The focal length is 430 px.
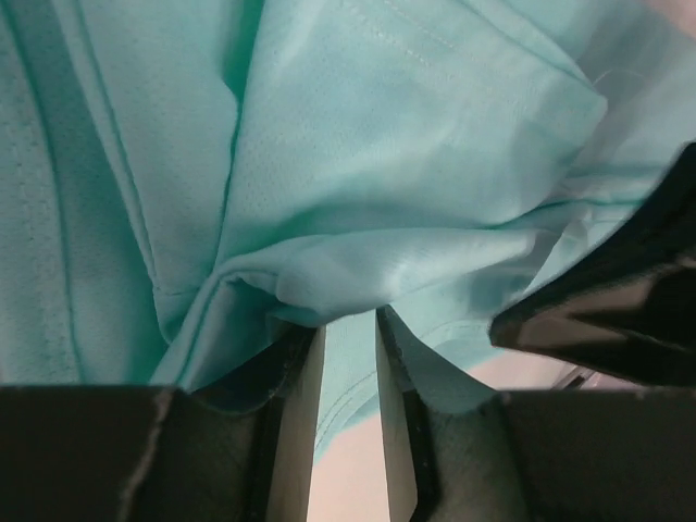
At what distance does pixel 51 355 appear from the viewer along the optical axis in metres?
0.091

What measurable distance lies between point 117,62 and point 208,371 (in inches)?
2.80

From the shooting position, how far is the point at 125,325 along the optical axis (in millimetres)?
99

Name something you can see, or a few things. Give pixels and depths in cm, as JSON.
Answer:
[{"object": "shirt", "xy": [413, 163], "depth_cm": 13.8}]

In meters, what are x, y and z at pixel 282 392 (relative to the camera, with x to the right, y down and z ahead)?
(-0.012, 0.024, 0.075)

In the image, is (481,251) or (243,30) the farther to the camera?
(481,251)

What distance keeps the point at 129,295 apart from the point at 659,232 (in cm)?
19.3

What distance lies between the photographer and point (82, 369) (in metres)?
0.096

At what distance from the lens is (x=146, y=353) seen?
0.107 m

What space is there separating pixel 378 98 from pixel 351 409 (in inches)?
5.48

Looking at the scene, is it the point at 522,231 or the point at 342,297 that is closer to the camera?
the point at 342,297

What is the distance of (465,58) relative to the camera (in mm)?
130

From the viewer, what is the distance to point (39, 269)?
0.081 m

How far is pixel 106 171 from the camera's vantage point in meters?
0.081

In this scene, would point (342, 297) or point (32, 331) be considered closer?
point (32, 331)

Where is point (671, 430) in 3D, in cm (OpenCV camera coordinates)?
(2.5, 1.3, 3.2)

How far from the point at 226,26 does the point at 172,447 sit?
7.5cm

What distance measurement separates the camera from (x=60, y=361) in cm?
9.2
